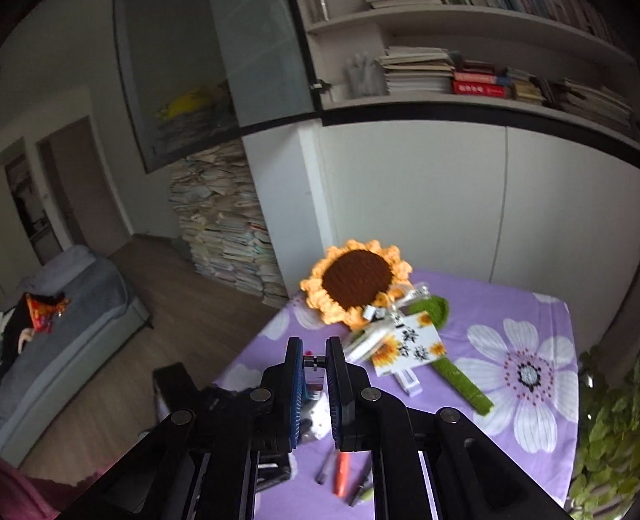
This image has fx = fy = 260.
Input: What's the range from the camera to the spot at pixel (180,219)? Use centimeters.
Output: 149.5
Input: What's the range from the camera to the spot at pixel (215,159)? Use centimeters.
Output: 102.3
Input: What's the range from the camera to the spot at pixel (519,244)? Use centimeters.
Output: 56.3
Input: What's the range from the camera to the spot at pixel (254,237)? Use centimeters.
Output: 119.7
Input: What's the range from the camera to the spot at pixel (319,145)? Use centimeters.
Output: 73.4
